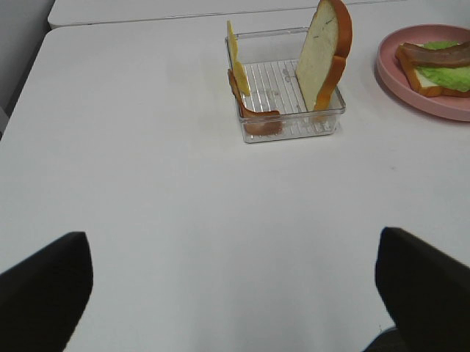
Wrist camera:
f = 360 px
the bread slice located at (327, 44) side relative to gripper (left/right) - right
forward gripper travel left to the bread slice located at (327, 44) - 14.4 inches
